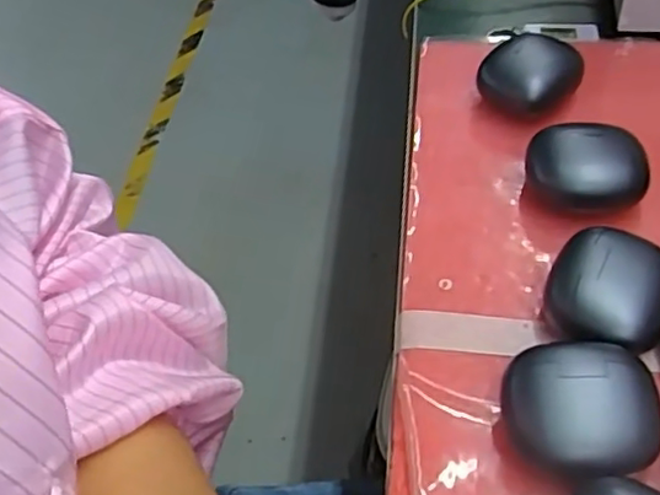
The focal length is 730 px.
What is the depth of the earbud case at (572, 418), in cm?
27.5
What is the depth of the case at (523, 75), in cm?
41.2
